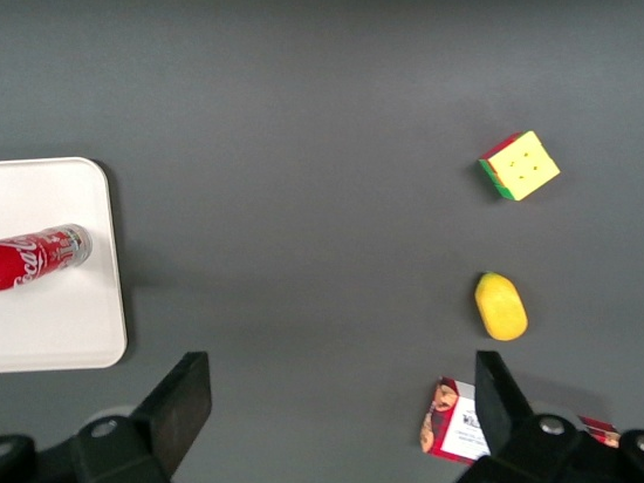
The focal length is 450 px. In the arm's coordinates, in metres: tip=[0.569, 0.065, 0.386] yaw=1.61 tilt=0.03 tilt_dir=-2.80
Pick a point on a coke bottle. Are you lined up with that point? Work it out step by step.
Coke bottle: pixel (21, 259)
Where the gripper would land: (362, 214)
Gap right in the image ≈ -0.340 m
Gap up in the image ≈ -0.024 m
Image right, in the arm's axes = (cos(yaw), sin(yaw)) = (cos(1.61), sin(1.61)) = (-0.039, 0.999)
Image up, in the arm's axes = (-sin(yaw), cos(yaw)) = (-0.999, -0.039)
Move = gap right × image right + gap up × image up = -0.340 × (-0.039, 0.999) + (-0.024) × (-0.999, -0.039) = (0.037, -0.339) m
Target = tip + move = (0.569, 0.065) + (0.037, -0.339) = (0.606, -0.274) m
Distance to move = √(0.037² + (-0.339)²) = 0.341 m
Lined up (within 0.02 m)? 0.341 ≥ 0.02, so no
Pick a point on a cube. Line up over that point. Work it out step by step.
Cube: pixel (518, 165)
Where the gripper would land: (362, 214)
Gap right in the image ≈ 0.171 m
Gap up in the image ≈ 0.056 m
Image right, in the arm's axes = (cos(yaw), sin(yaw)) = (cos(1.61), sin(1.61)) = (-0.039, 0.999)
Image up, in the arm's axes = (-sin(yaw), cos(yaw)) = (-0.999, -0.039)
Move = gap right × image right + gap up × image up = 0.171 × (-0.039, 0.999) + 0.056 × (-0.999, -0.039) = (-0.063, 0.169) m
Target = tip + move = (0.569, 0.065) + (-0.063, 0.169) = (0.506, 0.234) m
Distance to move = √((-0.063)² + 0.169²) = 0.180 m
Lined up to begin with (within 0.02 m)? 0.180 ≥ 0.02, so no
